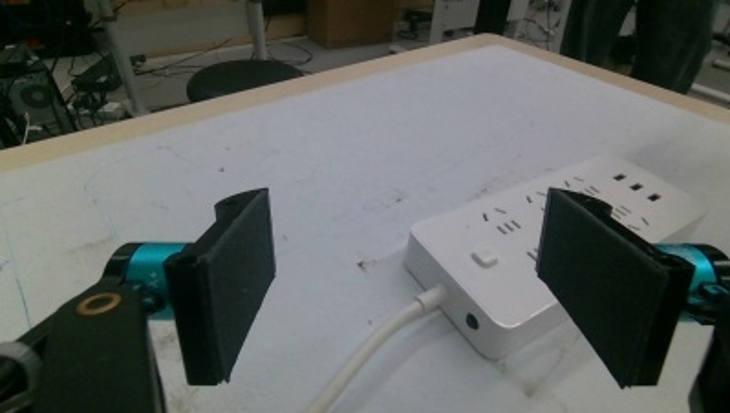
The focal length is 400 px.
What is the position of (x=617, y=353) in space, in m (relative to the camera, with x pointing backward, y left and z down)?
(-0.076, -0.049, 0.029)

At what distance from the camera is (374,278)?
0.828ft

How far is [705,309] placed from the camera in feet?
0.224

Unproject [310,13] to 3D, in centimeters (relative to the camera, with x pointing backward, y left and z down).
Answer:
(-307.3, 42.5, -149.8)

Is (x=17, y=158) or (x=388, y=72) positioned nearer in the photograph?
(x=17, y=158)

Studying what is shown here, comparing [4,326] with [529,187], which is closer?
[4,326]

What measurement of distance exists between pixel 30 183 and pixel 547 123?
1.631ft

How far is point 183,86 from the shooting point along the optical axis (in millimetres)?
2130

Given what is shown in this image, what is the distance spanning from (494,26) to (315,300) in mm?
1656

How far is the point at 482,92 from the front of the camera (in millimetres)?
508

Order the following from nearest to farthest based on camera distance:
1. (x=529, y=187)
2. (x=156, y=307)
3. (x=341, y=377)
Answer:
(x=156, y=307), (x=341, y=377), (x=529, y=187)

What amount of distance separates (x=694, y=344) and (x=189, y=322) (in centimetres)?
27.7

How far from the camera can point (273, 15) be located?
3.018 metres

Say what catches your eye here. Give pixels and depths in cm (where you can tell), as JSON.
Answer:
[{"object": "strip", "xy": [549, 245], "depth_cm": 10.1}, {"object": "white cable", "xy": [365, 348]}]

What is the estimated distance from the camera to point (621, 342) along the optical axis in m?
0.075

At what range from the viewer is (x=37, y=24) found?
2031 millimetres

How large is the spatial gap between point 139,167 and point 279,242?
154 mm

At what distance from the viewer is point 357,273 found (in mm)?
255
